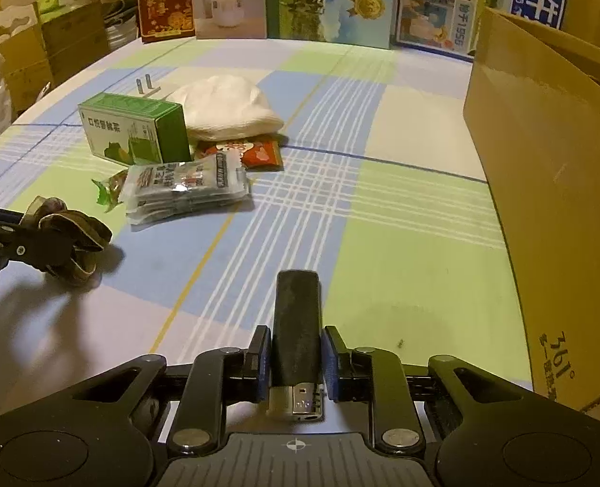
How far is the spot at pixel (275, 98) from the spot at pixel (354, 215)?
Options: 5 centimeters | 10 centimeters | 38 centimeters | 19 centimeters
19 centimeters
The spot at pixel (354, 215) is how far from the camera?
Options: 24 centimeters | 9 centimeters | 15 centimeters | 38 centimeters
24 centimeters
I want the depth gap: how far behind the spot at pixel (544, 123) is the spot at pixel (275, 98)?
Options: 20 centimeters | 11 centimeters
20 centimeters
